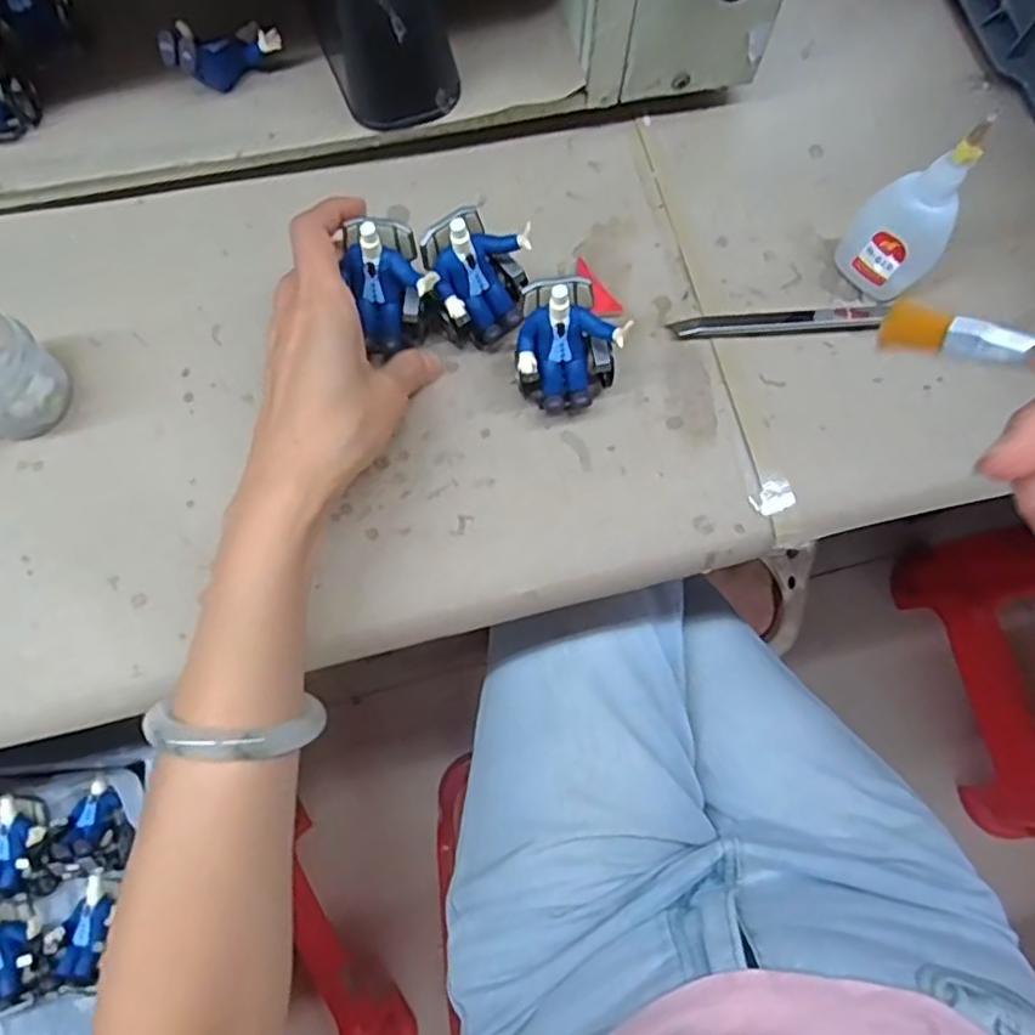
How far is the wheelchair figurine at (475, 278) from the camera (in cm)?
35.8
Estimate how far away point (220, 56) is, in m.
0.37
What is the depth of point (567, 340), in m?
0.32
